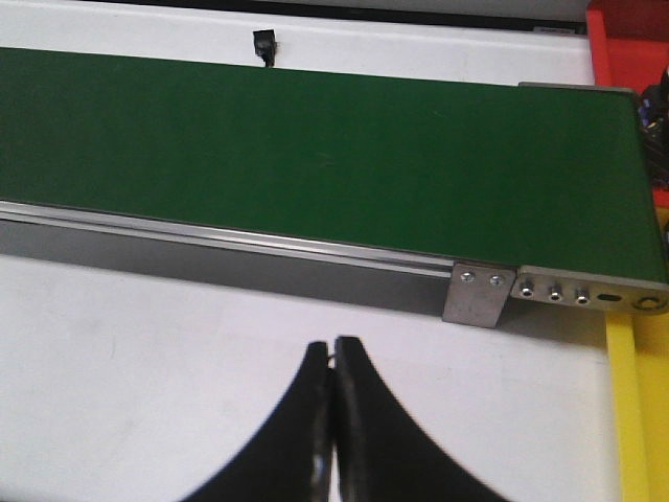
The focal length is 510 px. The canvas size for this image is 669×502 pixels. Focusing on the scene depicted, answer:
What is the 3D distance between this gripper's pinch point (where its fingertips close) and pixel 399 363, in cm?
21.6

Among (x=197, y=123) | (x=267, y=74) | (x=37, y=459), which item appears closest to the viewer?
(x=37, y=459)

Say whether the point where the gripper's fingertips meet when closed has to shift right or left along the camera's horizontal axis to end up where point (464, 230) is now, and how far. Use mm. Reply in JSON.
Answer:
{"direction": "right", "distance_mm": 73}

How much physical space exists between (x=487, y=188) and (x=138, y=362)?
24.7cm

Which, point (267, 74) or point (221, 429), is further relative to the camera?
point (267, 74)

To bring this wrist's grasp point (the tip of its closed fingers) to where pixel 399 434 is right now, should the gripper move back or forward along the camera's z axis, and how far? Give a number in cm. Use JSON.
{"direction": "back", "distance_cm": 4.1}

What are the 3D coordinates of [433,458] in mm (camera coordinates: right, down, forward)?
(14, 29, 70)

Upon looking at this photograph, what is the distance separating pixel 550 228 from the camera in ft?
0.954

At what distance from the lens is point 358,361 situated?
0.101 metres

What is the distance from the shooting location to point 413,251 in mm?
288

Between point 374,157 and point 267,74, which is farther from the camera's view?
point 267,74

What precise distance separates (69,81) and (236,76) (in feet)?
0.426

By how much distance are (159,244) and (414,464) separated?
289mm

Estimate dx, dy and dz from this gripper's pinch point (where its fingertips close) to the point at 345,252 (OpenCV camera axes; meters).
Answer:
(0.005, -0.024, 0.180)

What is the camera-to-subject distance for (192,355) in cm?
33.7

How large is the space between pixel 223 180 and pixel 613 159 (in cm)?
24.1

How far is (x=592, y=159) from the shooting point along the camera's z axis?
0.318m

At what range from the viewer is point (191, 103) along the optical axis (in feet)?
1.222

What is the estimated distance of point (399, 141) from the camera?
337 mm

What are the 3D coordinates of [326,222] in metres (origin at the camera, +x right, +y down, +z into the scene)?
(-0.003, -0.010, 0.302)

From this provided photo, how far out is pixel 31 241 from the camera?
0.364m

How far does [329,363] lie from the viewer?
100mm

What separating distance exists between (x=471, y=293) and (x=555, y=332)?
7.2 cm

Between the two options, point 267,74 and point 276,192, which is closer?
point 276,192

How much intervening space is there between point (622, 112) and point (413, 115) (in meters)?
0.135

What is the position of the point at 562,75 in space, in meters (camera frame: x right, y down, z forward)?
(0.209, -0.147, 0.467)

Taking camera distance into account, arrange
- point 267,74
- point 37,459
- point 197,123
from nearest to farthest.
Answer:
1. point 37,459
2. point 197,123
3. point 267,74
